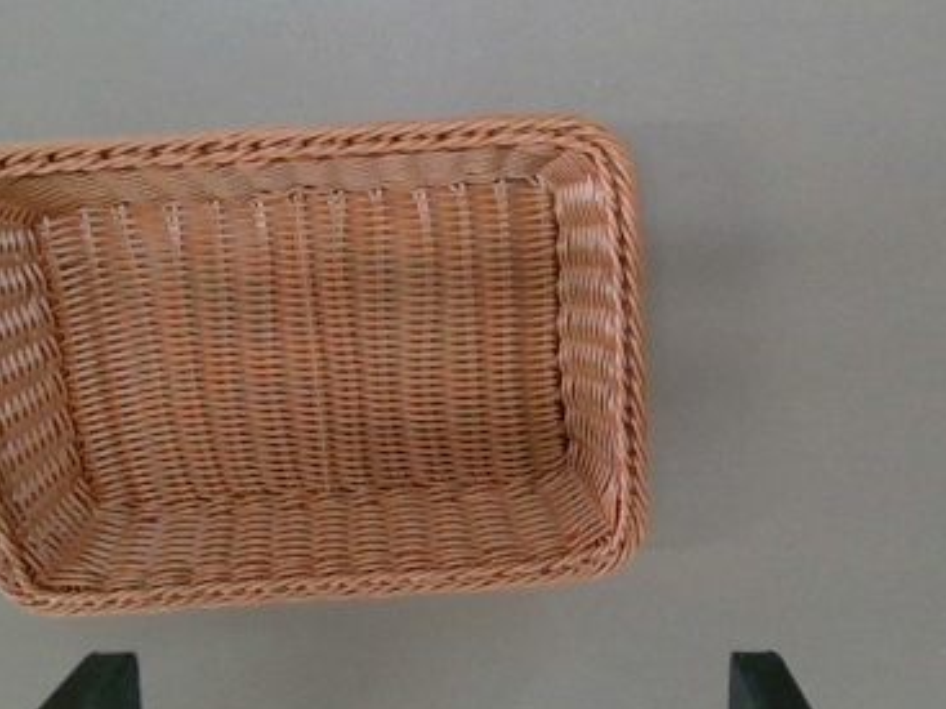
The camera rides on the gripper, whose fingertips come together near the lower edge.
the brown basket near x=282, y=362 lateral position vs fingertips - 4 inches to the left.
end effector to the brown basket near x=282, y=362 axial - 15 inches.
